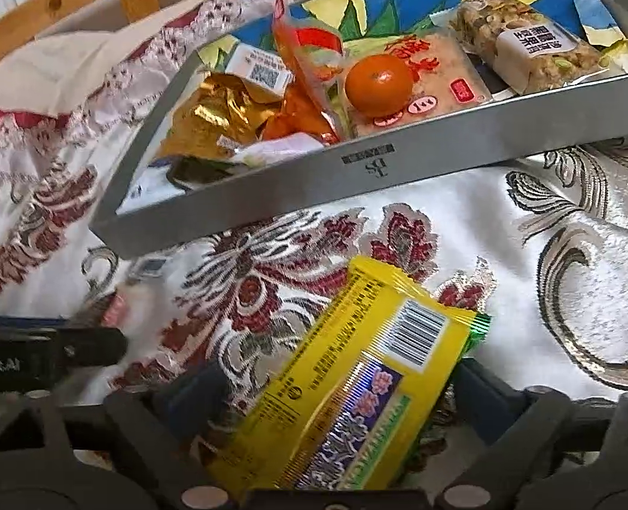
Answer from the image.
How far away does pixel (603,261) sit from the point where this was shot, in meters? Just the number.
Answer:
0.140
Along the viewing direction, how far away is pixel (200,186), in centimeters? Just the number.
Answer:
23.1
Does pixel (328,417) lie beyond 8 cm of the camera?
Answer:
Yes.
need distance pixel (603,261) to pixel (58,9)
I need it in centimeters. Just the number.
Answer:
63.7
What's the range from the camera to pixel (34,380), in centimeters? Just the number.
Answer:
13.8
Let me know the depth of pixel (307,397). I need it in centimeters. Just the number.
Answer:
14.0
